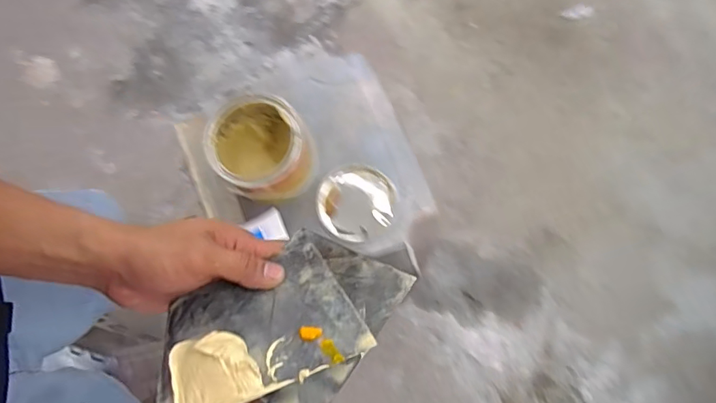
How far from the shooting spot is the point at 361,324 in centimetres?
31.9

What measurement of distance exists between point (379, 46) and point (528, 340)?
96.4cm

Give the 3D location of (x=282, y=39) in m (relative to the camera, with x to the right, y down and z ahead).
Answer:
(-0.228, -0.491, 1.491)

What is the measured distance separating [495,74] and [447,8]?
0.281 m

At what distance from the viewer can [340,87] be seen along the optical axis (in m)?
0.989

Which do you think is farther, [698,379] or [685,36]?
[685,36]

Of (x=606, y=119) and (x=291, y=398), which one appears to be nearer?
(x=291, y=398)

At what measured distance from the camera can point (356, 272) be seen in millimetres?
373

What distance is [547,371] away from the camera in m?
1.296

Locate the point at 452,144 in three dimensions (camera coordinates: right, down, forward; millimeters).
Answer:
(274, -166, 1433)

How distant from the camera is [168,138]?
1.453 metres

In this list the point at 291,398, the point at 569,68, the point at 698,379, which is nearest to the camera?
the point at 291,398

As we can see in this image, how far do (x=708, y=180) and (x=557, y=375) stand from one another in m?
0.756

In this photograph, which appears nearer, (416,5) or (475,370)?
(475,370)

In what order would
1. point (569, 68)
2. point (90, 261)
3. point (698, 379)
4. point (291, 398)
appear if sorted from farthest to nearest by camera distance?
point (569, 68) → point (698, 379) → point (291, 398) → point (90, 261)

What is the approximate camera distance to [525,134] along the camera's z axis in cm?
139.5

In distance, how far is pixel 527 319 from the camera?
4.399 ft

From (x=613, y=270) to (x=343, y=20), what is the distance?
1071 mm

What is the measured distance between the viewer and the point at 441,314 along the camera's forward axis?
4.364ft

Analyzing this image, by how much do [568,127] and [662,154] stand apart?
1.270ft

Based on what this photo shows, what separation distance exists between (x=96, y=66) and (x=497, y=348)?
1.440 metres

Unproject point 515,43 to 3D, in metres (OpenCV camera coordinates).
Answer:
(0.483, -0.485, 1.511)

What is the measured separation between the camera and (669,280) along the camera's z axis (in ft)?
4.636
